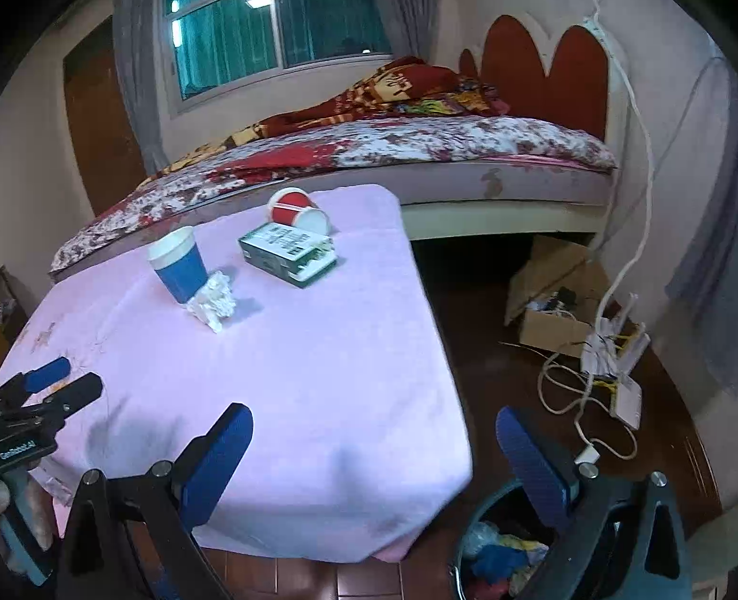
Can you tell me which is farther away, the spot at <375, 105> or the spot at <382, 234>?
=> the spot at <375, 105>
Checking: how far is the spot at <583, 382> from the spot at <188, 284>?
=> around 87.7 centimetres
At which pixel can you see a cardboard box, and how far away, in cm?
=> <552, 298>, 80.7 centimetres
